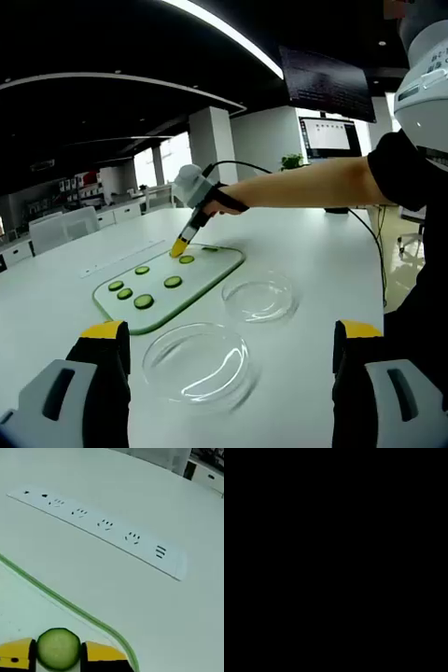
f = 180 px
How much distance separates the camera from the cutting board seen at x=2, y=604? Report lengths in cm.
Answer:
12.6
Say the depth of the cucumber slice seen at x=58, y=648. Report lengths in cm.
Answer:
10.9
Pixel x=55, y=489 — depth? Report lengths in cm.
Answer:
29.9
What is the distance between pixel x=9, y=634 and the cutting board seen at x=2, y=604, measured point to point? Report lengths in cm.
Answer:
2.7
